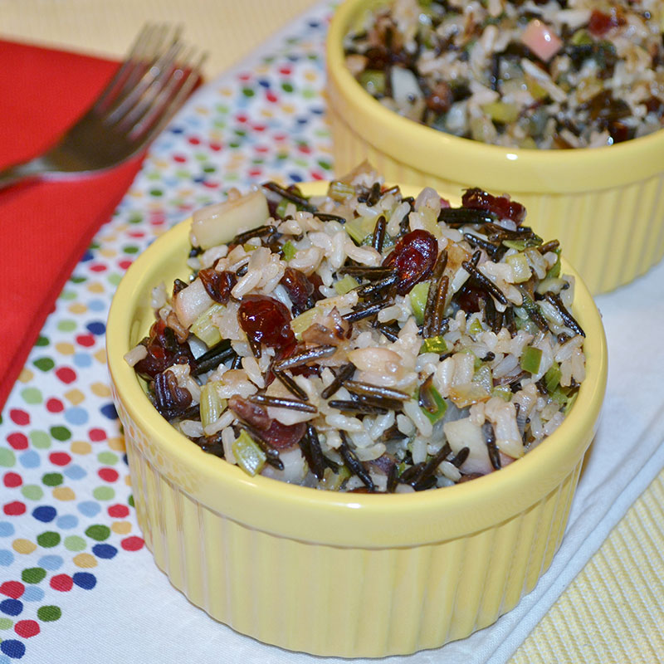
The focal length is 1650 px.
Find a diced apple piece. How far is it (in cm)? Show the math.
Position in the image: (227, 219)
Edge pixels: (189, 236), (266, 201)
Size in pixels = √((266 - 189)² + (236 - 201)²) = 85 px
True size ≈ 1.8 cm
Depth = focal length · true size / size in pixels = 1650 · 1.8 / 85 = 34.9 cm
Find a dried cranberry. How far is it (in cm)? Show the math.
Position in the image: (494, 204)
Edge pixels: (463, 195), (524, 214)
Size in pixels = √((524 - 463)² + (214 - 195)²) = 64 px
True size ≈ 1.4 cm
Depth = focal length · true size / size in pixels = 1650 · 1.4 / 64 = 36.1 cm
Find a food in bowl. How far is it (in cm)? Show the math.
Position in the image: (365, 338)
Edge pixels: (129, 351), (581, 338)
Size in pixels = √((581 - 129)² + (351 - 338)²) = 452 px
True size ≈ 8.8 cm
Depth = focal length · true size / size in pixels = 1650 · 8.8 / 452 = 32.1 cm
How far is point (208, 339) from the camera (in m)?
0.33
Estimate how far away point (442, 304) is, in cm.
32.2
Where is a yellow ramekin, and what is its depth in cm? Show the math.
Position in the image: (343, 535)
Edge pixels: (131, 469), (550, 560)
Size in pixels = √((550 - 131)² + (560 - 469)²) = 429 px
True size ≈ 8.1 cm
Depth = focal length · true size / size in pixels = 1650 · 8.1 / 429 = 31.2 cm
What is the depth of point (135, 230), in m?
0.42
